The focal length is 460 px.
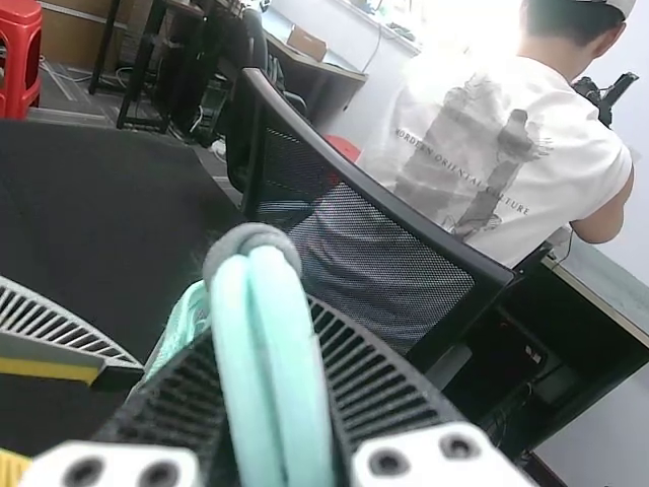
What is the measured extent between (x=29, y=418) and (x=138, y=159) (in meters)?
0.38

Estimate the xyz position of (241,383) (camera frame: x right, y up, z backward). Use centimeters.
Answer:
(-1.8, -2.6, -8.4)

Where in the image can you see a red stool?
(18, 42)

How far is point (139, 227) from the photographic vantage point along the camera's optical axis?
510 mm

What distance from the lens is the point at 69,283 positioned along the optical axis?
16.18 inches

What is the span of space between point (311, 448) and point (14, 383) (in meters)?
0.34

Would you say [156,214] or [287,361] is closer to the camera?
[287,361]

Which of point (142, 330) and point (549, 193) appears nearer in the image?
point (142, 330)

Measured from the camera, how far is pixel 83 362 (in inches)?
5.98

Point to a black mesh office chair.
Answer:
(385,255)

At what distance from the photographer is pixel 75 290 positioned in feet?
1.34

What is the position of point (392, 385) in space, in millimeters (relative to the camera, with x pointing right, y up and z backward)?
(11, -28, -89)

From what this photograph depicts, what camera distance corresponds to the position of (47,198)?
1.548 feet

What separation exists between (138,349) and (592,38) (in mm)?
729

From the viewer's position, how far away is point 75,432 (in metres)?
0.32

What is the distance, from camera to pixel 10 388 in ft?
1.06

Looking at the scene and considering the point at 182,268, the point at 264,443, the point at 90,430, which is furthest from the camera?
the point at 182,268

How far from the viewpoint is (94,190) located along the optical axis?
0.52 metres

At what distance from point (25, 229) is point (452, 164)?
537 mm
